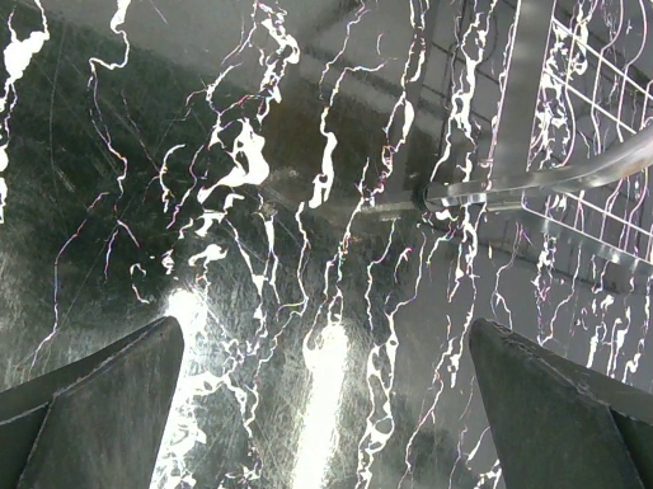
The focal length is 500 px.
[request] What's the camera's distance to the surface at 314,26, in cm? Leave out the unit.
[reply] 33.0
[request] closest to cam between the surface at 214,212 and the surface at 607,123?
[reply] surface at 214,212
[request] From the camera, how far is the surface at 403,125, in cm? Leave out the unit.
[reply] 36.7
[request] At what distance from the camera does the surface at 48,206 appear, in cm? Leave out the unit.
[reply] 25.3
